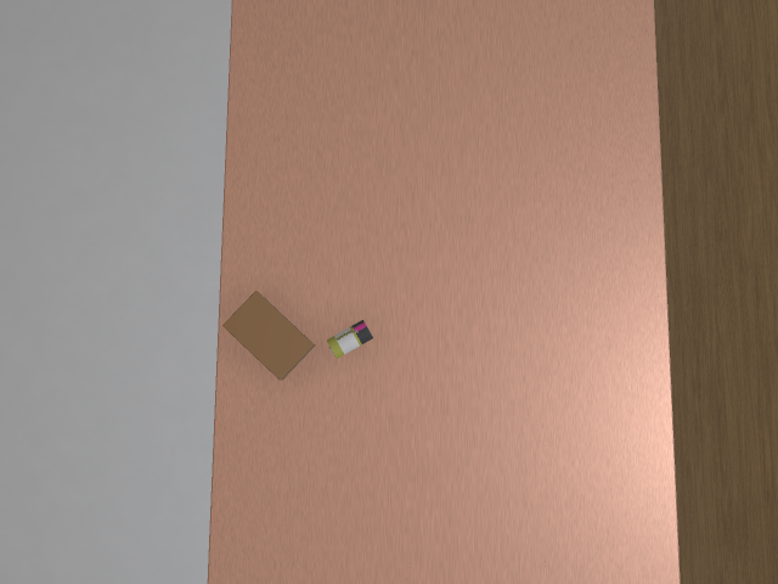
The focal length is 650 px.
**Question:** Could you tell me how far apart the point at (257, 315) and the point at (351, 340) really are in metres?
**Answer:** 0.115 m

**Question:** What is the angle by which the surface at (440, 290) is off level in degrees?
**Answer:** 0°

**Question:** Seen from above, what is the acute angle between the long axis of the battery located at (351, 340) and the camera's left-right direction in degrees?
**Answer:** 29°

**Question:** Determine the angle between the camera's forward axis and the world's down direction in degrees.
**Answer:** 7°

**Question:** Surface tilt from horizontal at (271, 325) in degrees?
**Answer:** 0°

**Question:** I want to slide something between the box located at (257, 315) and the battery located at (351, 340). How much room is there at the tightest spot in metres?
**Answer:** 0.016 m

